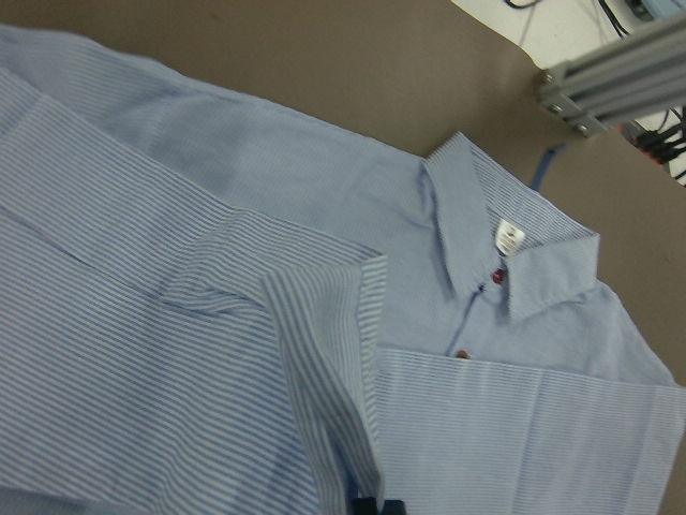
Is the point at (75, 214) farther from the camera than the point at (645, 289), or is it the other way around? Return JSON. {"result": "point at (645, 289)"}
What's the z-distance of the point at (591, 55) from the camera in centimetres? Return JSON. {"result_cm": 37.5}
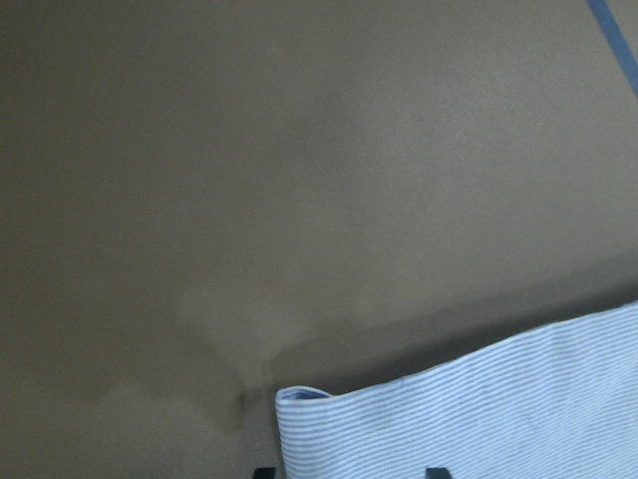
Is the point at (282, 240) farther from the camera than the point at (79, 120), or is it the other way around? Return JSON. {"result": "point at (282, 240)"}
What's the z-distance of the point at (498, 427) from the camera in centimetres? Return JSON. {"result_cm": 21.0}
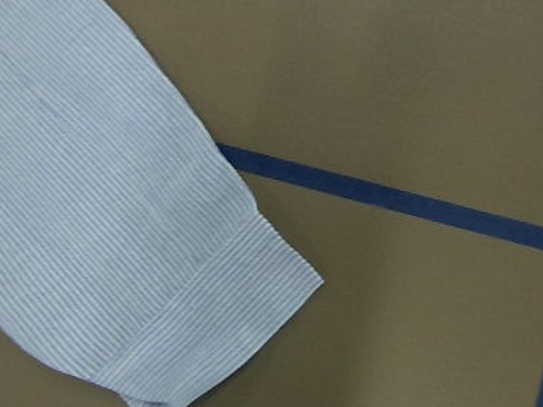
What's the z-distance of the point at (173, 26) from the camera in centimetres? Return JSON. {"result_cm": 30.4}
